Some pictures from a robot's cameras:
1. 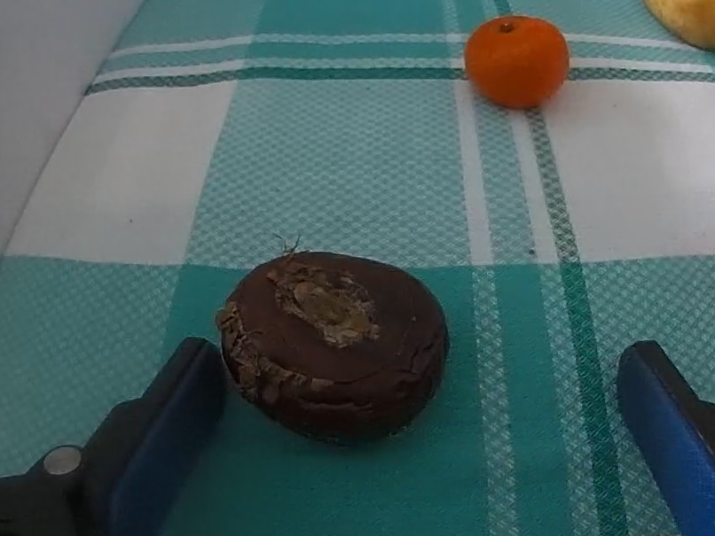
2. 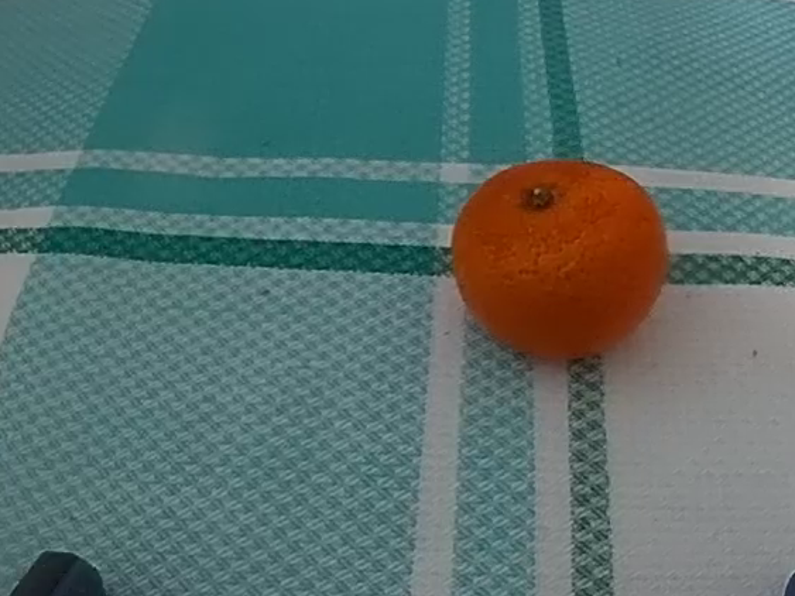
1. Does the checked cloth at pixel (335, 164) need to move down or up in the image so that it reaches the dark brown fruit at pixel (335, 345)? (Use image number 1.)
down
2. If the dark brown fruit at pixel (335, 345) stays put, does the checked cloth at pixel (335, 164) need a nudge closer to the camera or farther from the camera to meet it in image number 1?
closer
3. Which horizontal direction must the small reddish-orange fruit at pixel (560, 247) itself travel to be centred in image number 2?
left
